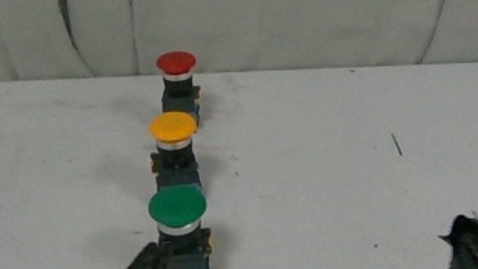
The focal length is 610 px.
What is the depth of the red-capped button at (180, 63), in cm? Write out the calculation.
Physical span ≈ 3.6 cm
Edges: (157, 63), (195, 63)
Span in the image = 195 - 157 = 38 px
Distance = focal length × physical span / span in the image = 610 × 3.6 / 38 = 57.8 cm
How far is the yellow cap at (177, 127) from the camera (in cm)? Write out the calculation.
Physical span ≈ 3.7 cm
Edges: (149, 127), (195, 127)
Span in the image = 195 - 149 = 46 px
Distance = focal length × physical span / span in the image = 610 × 3.7 / 46 = 49.1 cm
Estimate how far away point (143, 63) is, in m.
0.707
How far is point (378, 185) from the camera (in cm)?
53.6
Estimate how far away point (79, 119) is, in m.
0.641
